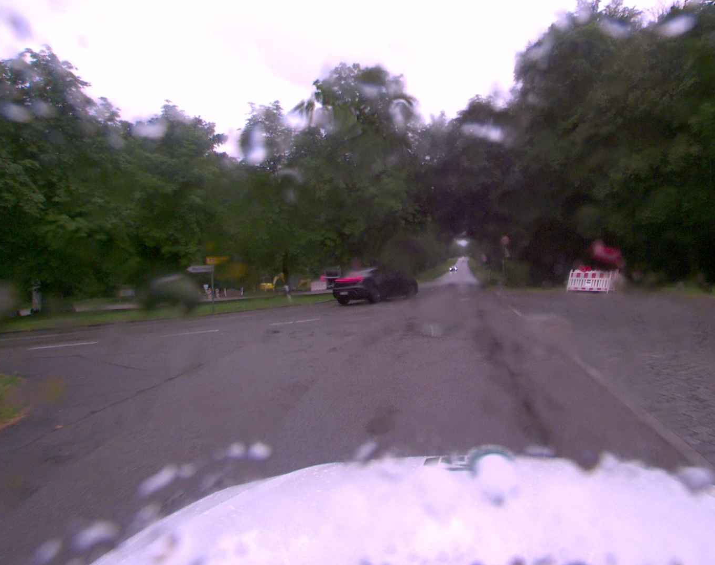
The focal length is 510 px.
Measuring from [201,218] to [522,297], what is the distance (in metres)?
22.2

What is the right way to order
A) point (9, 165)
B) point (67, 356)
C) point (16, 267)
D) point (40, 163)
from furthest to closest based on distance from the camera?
point (16, 267)
point (40, 163)
point (9, 165)
point (67, 356)

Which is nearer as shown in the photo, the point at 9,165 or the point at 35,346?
the point at 35,346

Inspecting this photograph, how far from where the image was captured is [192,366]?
10103 mm

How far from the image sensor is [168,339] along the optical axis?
15034mm

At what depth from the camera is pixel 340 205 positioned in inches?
1522

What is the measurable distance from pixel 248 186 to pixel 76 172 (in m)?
9.31

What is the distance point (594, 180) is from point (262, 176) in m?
22.3

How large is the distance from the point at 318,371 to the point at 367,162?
29.4 meters

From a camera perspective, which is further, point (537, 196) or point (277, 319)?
point (537, 196)

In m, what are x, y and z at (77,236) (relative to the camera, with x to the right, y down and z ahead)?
(-13.30, -2.32, 28.30)

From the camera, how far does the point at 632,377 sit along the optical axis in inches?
230

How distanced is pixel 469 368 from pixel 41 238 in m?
32.1

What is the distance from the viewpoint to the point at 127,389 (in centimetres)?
846

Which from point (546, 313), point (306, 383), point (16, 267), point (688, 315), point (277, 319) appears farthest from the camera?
point (16, 267)

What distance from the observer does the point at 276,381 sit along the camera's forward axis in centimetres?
759

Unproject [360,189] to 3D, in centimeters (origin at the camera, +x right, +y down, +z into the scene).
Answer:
(52, -659, 3716)

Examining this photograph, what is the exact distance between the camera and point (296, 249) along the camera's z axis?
36.5m

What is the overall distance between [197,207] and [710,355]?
32423mm

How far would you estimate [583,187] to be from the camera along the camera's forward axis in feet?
101

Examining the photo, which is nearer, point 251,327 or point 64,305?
point 251,327

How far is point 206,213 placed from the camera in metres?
36.8

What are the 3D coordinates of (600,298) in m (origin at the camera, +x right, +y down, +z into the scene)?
(9.51, 0.65, 18.38)
